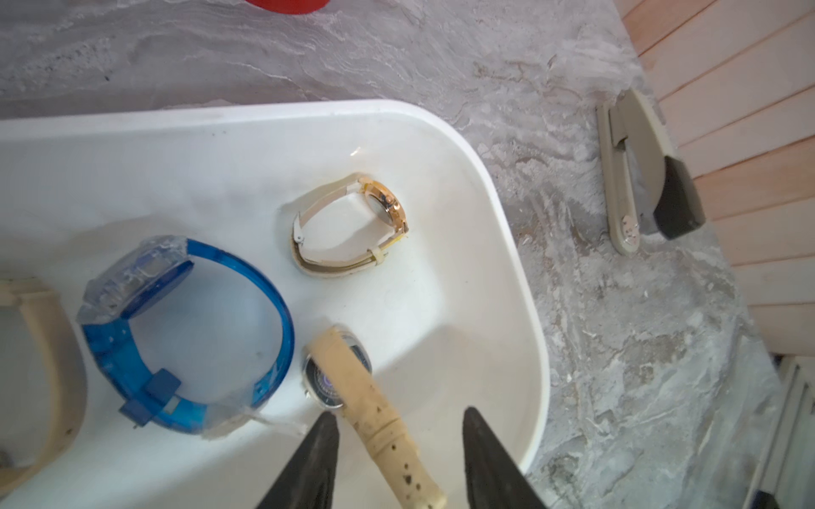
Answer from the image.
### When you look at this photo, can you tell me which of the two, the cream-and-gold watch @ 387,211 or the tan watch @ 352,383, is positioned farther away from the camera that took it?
The cream-and-gold watch is further.

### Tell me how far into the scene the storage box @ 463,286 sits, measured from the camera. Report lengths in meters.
About 0.161 meters from the camera.

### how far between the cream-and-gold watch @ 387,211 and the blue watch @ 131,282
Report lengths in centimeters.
I'd say 11.2 centimeters.

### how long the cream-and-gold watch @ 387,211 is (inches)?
I'd put the cream-and-gold watch @ 387,211 at 2.4 inches.

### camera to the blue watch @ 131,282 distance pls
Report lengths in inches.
It's roughly 4.0 inches from the lens.

